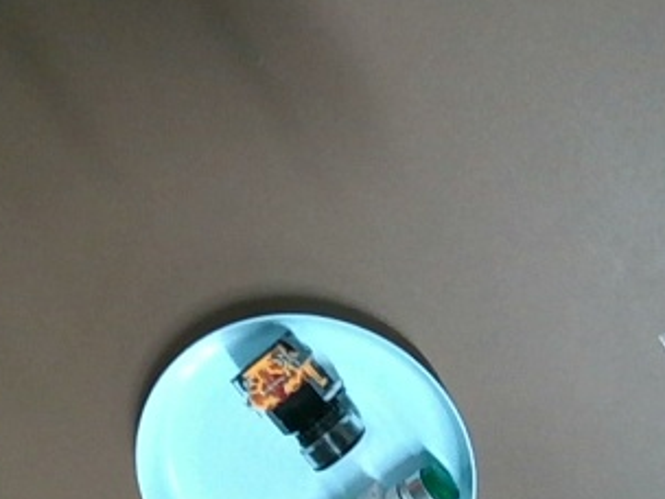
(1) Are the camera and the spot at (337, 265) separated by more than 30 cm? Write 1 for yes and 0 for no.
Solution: 1
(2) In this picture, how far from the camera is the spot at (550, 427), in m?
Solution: 0.434 m.
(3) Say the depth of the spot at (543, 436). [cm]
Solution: 43.5 cm.
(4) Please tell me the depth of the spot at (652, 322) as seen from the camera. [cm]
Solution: 41.4 cm.
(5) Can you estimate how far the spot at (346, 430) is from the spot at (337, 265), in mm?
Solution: 83 mm.
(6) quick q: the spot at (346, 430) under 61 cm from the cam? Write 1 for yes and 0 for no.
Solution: 1
